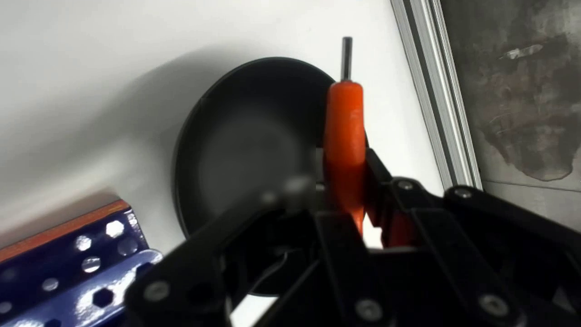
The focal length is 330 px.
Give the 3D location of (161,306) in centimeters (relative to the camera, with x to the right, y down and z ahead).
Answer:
(-2.9, 3.1, 7.3)

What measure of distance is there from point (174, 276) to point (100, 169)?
0.179 meters

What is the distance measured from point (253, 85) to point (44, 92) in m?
0.133

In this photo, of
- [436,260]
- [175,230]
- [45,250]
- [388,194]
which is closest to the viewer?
[436,260]

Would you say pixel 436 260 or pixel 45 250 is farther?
pixel 45 250

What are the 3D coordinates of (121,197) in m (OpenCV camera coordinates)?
(-0.120, 0.023, 0.235)

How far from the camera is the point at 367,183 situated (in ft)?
0.486

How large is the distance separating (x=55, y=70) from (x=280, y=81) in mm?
148

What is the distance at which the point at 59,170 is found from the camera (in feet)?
0.703

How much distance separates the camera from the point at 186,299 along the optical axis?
0.248ft

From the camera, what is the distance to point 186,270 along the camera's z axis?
84 mm

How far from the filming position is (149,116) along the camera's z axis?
0.799 ft

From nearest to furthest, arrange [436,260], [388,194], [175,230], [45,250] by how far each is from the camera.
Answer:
1. [436,260]
2. [388,194]
3. [45,250]
4. [175,230]

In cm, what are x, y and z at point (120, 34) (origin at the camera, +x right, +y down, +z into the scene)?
(-11.9, -9.1, 23.1)

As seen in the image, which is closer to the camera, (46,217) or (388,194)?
(388,194)

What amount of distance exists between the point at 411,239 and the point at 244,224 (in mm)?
51

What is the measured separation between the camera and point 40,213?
20.9 cm

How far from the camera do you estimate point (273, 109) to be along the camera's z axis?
27.3 cm

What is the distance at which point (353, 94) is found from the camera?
14.8 cm

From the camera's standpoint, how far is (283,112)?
277 mm

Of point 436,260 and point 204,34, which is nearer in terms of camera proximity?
point 436,260

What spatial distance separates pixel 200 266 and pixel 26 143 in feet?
0.615

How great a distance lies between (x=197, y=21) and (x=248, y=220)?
21.1 cm
